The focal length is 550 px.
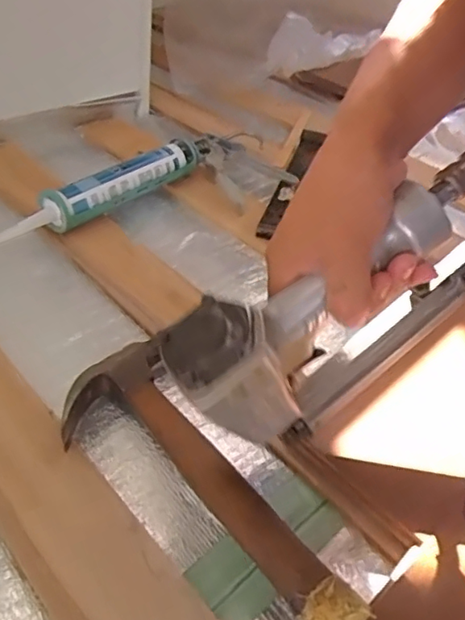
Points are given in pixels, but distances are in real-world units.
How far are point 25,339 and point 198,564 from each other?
27.1 centimetres

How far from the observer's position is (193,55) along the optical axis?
3.844 ft

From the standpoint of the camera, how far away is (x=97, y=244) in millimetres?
647

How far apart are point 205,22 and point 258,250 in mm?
739

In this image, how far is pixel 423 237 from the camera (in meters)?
0.346

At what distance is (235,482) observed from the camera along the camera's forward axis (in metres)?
0.412

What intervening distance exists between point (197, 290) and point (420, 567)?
13.54 inches

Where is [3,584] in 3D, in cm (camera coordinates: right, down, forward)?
(-15.1, 18.1, 36.7)

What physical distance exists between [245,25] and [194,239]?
0.812 metres

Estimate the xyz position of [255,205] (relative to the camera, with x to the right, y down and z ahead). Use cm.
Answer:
(3.1, -14.3, 74.3)

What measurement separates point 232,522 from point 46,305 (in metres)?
0.309

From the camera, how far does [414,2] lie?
35.7 centimetres

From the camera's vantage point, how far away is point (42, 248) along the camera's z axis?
0.621 m

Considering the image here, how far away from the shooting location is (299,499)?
0.441m

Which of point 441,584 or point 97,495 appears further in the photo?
point 97,495

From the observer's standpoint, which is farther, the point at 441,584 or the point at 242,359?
the point at 441,584

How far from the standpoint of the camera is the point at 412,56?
32.2 centimetres

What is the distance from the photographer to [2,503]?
0.401m

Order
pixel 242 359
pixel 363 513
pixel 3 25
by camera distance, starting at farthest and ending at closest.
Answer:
1. pixel 3 25
2. pixel 363 513
3. pixel 242 359

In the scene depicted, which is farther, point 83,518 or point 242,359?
point 83,518

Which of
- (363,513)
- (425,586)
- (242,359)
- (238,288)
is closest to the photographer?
(242,359)

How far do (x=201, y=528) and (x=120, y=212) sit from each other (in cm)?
41.5

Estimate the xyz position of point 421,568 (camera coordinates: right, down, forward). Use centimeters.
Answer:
(12.9, 17.6, 38.8)
